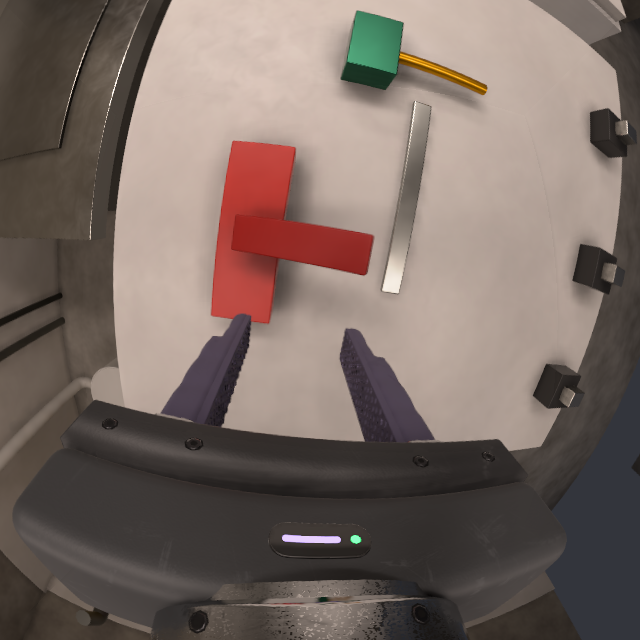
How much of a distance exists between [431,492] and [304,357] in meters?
0.349

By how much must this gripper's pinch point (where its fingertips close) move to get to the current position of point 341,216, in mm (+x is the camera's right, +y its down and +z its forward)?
(42, -138, 146)

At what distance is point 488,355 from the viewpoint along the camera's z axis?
0.432 metres

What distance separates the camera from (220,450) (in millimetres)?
65

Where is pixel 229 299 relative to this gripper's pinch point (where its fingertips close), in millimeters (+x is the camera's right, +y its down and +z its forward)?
(-86, -35, 122)

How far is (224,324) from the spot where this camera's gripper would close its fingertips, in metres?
0.208

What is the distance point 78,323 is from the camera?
1.327 m

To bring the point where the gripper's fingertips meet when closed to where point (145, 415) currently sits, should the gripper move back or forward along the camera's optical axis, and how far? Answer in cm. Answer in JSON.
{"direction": "back", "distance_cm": 13.8}

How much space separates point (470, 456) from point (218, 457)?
0.069 m

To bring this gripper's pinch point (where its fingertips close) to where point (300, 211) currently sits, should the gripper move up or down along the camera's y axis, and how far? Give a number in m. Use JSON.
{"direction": "up", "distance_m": 0.143}

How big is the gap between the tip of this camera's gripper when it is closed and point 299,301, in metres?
0.179

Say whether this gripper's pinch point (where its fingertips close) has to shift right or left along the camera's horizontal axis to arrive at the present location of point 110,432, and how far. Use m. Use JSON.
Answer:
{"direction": "left", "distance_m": 0.036}

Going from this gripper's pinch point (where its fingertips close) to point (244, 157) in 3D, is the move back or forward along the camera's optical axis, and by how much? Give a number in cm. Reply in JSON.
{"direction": "forward", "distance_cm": 7.5}

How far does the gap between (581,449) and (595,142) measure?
3.252 meters

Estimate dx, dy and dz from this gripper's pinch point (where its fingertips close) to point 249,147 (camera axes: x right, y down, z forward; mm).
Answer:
(-59, -195, 72)

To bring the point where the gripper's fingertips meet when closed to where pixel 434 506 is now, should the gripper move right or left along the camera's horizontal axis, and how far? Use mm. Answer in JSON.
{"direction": "right", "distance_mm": 42}

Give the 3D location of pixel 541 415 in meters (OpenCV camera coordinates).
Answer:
(0.465, 0.201, 0.495)

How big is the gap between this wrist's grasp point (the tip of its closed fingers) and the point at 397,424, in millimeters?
114

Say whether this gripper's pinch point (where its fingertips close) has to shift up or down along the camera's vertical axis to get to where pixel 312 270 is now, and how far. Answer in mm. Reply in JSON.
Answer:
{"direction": "up", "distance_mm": 73}

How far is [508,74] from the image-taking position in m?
0.291
